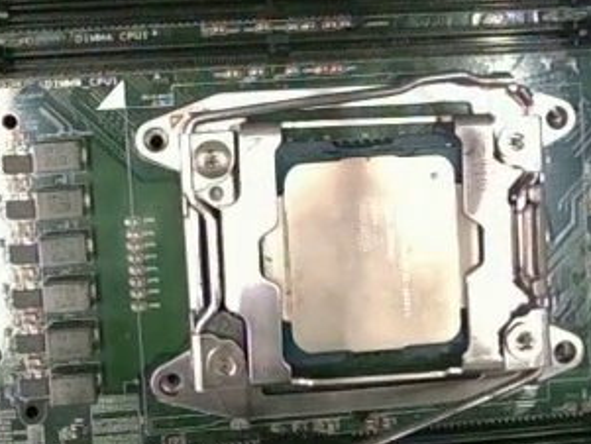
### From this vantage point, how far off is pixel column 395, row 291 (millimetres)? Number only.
180

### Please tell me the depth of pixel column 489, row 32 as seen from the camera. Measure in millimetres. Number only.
182

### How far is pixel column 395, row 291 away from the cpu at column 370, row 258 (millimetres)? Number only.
10

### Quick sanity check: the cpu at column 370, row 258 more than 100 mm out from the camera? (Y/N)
Y

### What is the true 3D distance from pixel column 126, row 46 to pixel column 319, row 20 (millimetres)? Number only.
44

